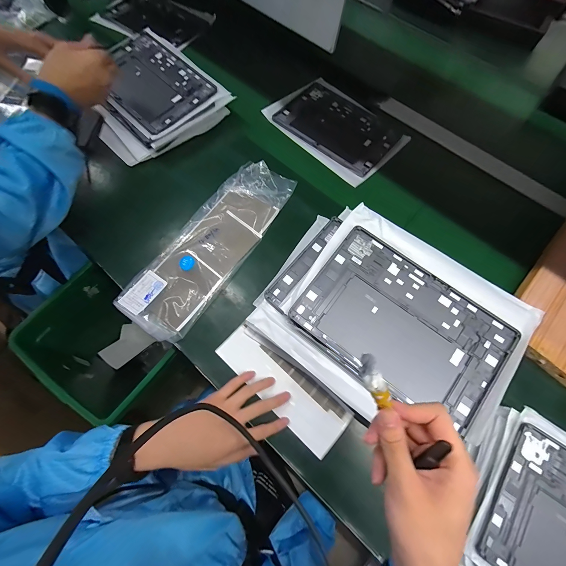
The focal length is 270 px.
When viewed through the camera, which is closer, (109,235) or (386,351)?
(386,351)

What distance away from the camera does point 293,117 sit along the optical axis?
2.036ft

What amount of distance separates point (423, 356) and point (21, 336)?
2.603 ft

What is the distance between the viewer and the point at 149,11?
744mm

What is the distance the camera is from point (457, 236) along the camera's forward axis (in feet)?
1.75

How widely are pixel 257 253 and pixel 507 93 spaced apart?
1.01m

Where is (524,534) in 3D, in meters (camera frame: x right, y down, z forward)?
(0.286, 0.298, 0.320)

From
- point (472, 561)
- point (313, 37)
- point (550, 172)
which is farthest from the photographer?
point (550, 172)

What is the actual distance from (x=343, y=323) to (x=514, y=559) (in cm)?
32.9

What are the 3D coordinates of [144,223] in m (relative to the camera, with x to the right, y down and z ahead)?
(-0.313, -0.135, 0.610)

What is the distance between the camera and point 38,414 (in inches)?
25.74

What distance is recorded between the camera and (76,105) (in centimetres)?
44.6

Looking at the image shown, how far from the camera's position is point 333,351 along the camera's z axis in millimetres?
352

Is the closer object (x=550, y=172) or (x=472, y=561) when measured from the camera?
(x=472, y=561)

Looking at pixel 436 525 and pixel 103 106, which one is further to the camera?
pixel 103 106

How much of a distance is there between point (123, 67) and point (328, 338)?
71.8cm

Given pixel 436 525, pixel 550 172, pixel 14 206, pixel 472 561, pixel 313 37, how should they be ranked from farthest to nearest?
pixel 550 172
pixel 313 37
pixel 14 206
pixel 472 561
pixel 436 525

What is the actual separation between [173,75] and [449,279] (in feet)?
2.17

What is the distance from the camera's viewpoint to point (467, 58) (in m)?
0.87

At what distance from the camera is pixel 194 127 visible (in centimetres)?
56.6

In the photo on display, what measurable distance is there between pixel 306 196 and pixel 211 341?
388 mm

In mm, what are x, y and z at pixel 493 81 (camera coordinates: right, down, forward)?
(679, -650, 869)

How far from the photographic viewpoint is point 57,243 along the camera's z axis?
56.5 cm
